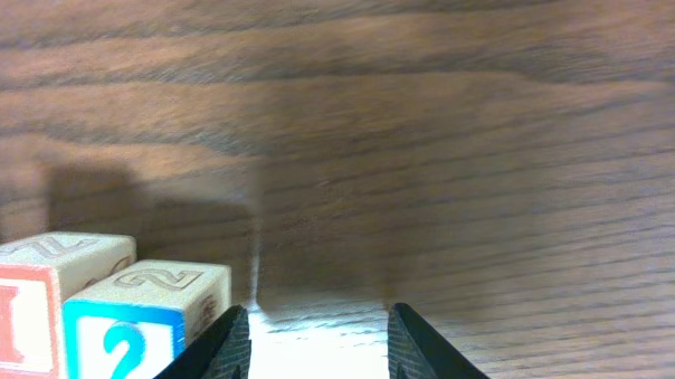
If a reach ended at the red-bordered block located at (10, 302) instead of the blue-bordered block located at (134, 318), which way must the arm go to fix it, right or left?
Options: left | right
right
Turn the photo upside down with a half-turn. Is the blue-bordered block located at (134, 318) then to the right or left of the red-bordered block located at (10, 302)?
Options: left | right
left
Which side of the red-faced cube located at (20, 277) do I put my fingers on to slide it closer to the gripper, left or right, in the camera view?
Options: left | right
left
